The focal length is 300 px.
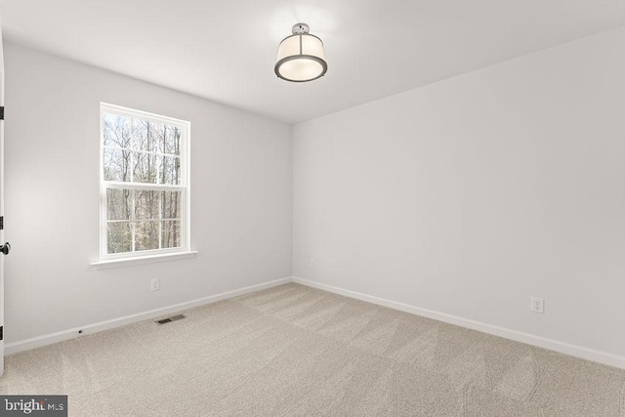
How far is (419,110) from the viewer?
10.9ft

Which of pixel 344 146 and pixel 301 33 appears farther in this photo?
pixel 344 146

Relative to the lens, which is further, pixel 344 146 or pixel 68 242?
pixel 344 146

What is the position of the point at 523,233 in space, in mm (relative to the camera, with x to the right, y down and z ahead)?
(1906, 229, 2670)

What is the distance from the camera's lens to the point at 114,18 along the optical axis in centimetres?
214

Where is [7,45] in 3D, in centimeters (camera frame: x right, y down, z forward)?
(-247, -132, 240)

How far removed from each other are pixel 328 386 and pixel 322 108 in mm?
3259

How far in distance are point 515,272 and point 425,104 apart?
193 cm

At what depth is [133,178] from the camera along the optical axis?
3.17 m

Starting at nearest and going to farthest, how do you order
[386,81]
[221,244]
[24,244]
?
[24,244]
[386,81]
[221,244]

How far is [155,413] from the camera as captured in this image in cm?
172

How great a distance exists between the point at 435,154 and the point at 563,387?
2198mm

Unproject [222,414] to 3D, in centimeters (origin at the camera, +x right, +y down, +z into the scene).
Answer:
(-52, 119, 172)

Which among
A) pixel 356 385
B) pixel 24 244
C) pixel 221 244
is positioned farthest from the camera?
pixel 221 244

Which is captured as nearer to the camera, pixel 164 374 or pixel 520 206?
pixel 164 374

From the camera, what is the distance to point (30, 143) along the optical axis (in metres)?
2.49

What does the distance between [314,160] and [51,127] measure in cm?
297

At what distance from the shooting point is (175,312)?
11.1 ft

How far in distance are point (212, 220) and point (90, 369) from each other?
1.94m

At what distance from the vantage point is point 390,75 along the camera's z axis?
305 cm

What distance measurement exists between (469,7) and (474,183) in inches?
61.0

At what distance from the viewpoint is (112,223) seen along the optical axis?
3027mm

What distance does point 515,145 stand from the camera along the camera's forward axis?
2707mm
